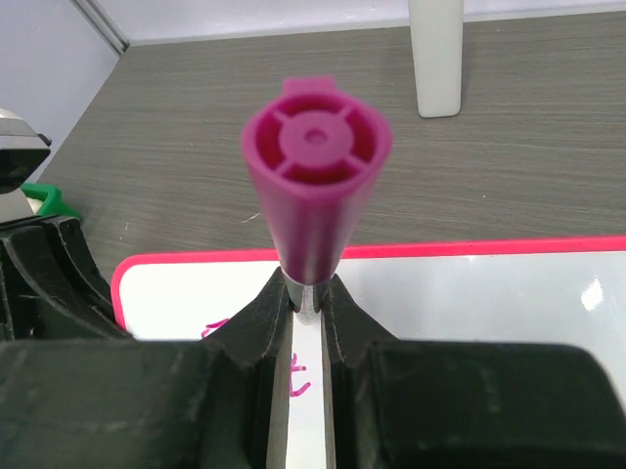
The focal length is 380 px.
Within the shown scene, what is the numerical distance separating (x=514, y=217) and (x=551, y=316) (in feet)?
0.682

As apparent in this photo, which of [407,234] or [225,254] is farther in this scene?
[407,234]

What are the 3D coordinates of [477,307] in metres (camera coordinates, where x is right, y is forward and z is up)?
(0.077, 0.179, -0.034)

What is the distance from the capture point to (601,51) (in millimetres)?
407

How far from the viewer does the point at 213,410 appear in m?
0.040

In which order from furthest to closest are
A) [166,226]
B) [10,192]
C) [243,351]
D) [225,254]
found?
[166,226] → [10,192] → [225,254] → [243,351]

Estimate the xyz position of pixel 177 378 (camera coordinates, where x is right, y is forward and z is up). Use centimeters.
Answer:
(-1.2, 3.3, -1.2)

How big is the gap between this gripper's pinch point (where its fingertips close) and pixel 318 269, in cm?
7.3

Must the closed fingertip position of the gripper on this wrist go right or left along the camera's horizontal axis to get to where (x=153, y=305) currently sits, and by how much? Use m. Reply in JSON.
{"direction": "left", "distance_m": 0.091}

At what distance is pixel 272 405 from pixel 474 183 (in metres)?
0.369

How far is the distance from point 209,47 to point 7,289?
55.8cm

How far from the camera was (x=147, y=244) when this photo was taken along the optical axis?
48.2 cm

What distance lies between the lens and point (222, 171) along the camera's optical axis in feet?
1.639

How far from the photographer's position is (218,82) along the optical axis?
58.9 centimetres

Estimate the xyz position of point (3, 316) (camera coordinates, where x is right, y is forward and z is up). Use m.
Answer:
(-0.171, 0.209, -0.045)

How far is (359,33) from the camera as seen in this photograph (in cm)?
54.3

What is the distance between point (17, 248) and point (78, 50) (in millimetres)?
677

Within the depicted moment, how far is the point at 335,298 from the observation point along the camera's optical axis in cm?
11.0

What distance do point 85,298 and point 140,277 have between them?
46 mm

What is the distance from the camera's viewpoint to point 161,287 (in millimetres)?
219

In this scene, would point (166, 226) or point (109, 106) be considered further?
point (109, 106)

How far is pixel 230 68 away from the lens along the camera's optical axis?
59.7 cm

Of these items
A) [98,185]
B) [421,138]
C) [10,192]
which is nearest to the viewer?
[10,192]

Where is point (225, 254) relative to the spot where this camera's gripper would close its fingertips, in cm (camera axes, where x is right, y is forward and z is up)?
(-4.5, 5.6, 0.7)

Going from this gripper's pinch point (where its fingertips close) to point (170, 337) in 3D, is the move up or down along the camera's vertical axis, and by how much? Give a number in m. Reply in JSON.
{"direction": "down", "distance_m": 0.043}

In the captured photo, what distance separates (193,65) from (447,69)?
0.440 m

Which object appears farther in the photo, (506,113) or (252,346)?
(506,113)
